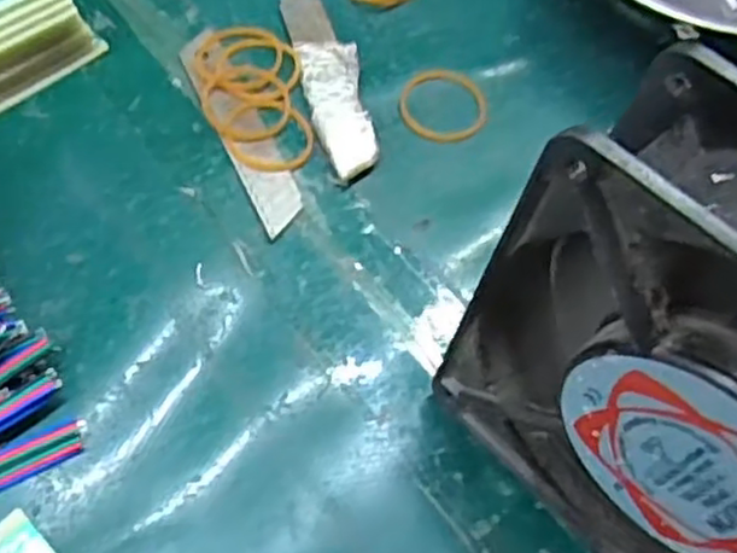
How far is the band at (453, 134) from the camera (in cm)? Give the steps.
Edge pixels: (398, 106), (488, 106)
Real size ≈ 3.4 cm
Size in the image = 488 - 398 = 90 px
Focal length ≈ 820 px
Distance = focal length × real size / size in the image = 820 × 3.4 / 90 = 31.0 cm
